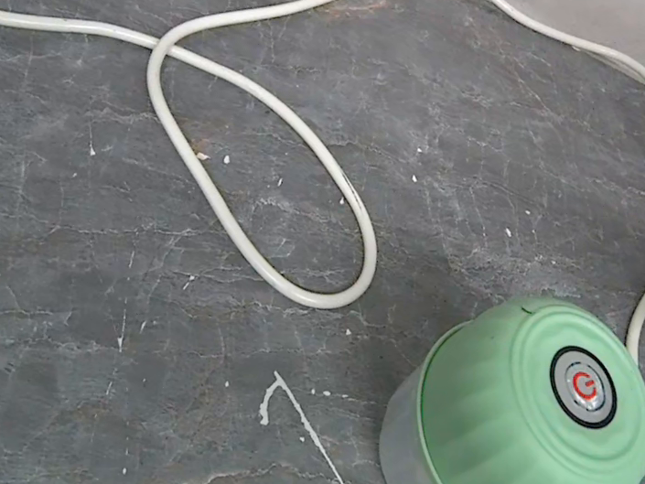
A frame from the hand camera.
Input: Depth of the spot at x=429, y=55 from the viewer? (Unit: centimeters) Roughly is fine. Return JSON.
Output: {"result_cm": 47}
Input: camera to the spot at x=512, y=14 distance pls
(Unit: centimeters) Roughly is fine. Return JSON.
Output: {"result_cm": 52}
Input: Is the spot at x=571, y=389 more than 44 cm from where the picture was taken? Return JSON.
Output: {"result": false}
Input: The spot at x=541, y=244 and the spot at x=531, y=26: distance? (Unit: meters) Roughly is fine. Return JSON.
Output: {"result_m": 0.22}
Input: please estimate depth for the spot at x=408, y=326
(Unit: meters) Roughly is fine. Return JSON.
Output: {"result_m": 0.35}
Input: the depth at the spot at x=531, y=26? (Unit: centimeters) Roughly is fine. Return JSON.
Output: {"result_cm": 53}
